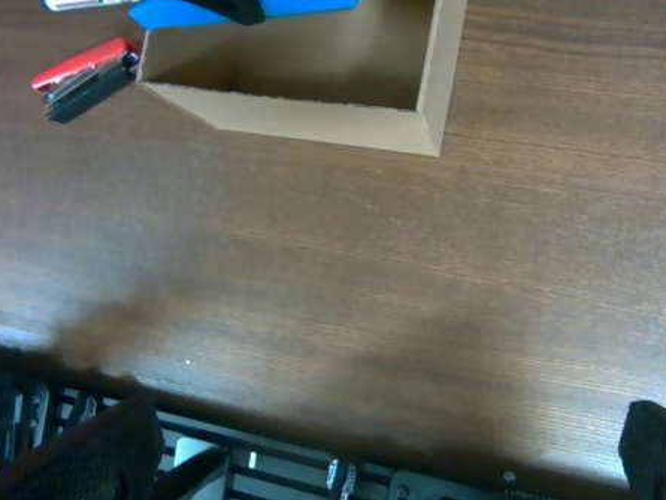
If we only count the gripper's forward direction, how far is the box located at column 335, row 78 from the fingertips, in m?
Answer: 0.345
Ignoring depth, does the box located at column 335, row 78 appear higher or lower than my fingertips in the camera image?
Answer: higher
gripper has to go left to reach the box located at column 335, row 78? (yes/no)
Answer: yes
